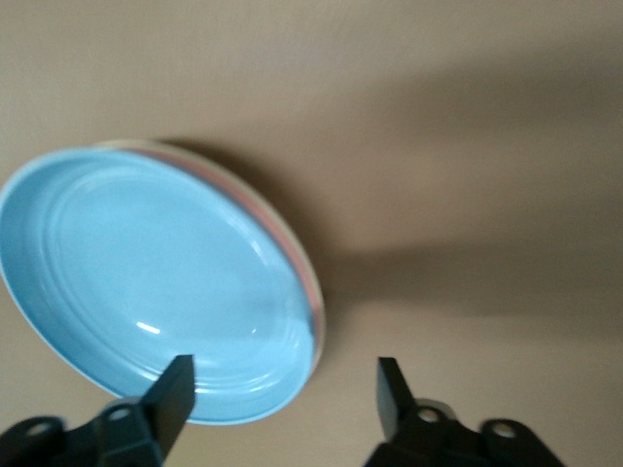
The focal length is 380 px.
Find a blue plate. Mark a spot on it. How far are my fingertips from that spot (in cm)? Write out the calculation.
Where the fingertips would meet: pixel (289, 372), depth ~ 16.4 cm
Blue plate: pixel (145, 281), depth ~ 24.8 cm
Forward = object depth - fingertip depth = 24.8 - 16.4 = 8.4 cm
Right of the fingertips ~ -10.1 cm
Down from the fingertips ~ -2.9 cm
Straight-line distance = sqrt(forward**2 + right**2 + down**2) = sqrt(8.4**2 + (-10.1)**2 + (-2.9)**2) = 13.5 cm
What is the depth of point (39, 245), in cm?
24.1
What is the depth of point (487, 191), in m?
0.183
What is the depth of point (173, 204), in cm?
21.5
